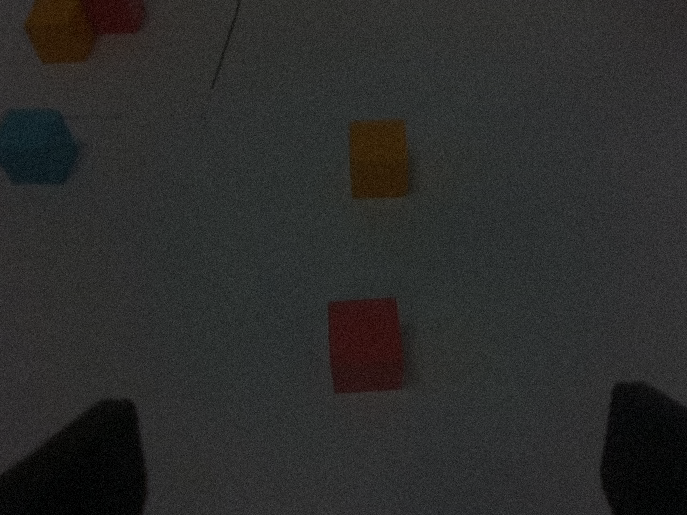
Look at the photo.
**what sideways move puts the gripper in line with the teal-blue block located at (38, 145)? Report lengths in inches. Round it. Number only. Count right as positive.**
-8

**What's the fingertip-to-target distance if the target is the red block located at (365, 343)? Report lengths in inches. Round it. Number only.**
9

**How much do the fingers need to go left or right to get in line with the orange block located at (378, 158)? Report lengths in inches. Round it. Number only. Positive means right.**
1

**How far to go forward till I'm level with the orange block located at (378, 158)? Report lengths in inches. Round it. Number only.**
13

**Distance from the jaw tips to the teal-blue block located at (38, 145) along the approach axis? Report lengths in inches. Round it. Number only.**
13

